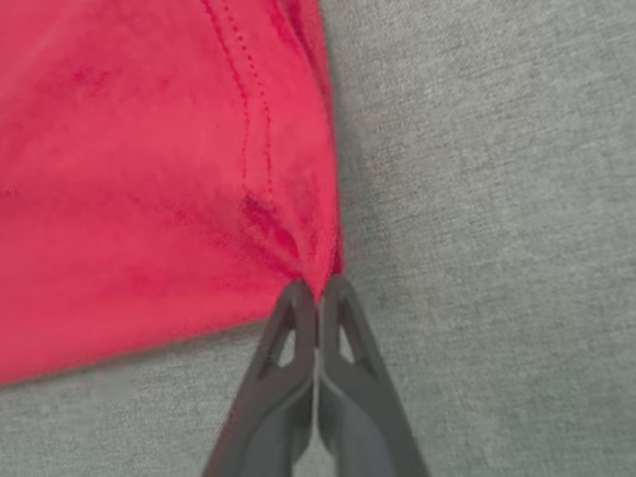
* **distance camera to the spot at pixel <618, 289>:** 11.2 cm.
* **sensor-to-spot at pixel <277, 19> distance:** 14.8 cm.
* **farthest of the spot at pixel <388, 174> and the spot at pixel <126, 214>:** The spot at pixel <126, 214>.
* **the spot at pixel <19, 247> depth:** 17.3 cm.
* **Euclidean the spot at pixel <126, 214>–the spot at pixel <277, 19>:** 7.0 cm.
